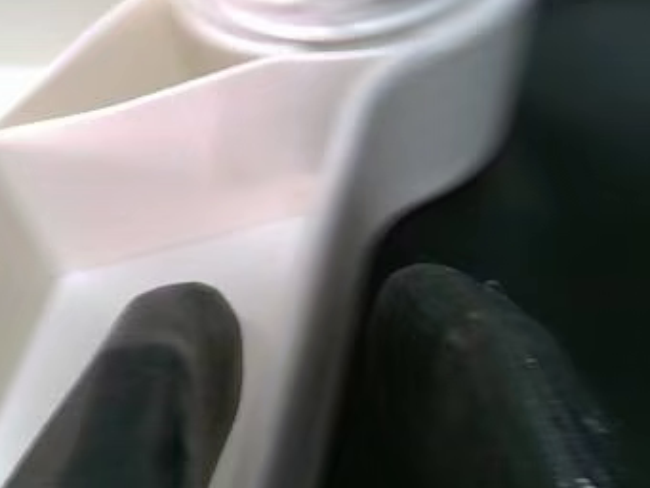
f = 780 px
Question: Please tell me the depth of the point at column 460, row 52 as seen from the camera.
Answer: It's roughly 12.0 cm from the lens.

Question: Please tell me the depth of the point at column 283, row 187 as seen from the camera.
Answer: It's roughly 12.9 cm from the lens.

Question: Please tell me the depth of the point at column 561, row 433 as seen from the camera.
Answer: It's roughly 6.4 cm from the lens.

